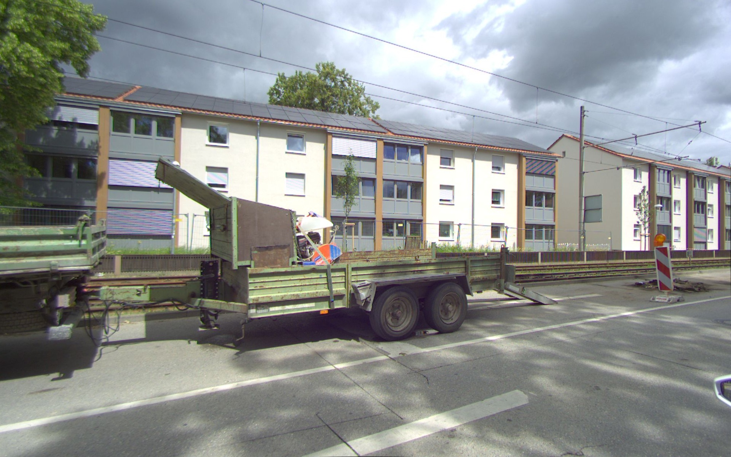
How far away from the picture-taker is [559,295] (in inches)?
354

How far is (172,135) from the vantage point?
21.2m

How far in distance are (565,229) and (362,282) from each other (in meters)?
39.2

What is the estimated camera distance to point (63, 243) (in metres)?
3.46

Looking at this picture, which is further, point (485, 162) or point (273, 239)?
point (485, 162)

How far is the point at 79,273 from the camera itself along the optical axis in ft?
11.9

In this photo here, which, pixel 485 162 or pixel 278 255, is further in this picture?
pixel 485 162

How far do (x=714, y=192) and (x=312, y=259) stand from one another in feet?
178

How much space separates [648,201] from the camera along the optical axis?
117 ft

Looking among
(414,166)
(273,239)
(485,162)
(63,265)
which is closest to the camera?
(63,265)

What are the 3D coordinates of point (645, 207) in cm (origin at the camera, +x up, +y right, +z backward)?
(219, 2662, -3597)

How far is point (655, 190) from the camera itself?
3574 cm

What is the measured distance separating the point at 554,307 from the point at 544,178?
26.5 m

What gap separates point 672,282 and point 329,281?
11283mm

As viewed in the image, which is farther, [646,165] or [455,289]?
[646,165]

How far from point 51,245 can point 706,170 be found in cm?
5519

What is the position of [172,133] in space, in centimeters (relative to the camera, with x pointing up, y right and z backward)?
(533, -1118, -2136)

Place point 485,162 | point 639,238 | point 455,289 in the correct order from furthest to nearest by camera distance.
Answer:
point 639,238 > point 485,162 > point 455,289

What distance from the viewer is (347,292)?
5.10 meters

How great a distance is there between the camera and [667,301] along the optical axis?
8.58m

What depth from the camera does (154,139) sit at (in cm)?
2105

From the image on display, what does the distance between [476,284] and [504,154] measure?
26.2 metres

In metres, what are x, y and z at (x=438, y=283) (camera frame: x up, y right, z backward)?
(-0.77, 1.08, -5.79)
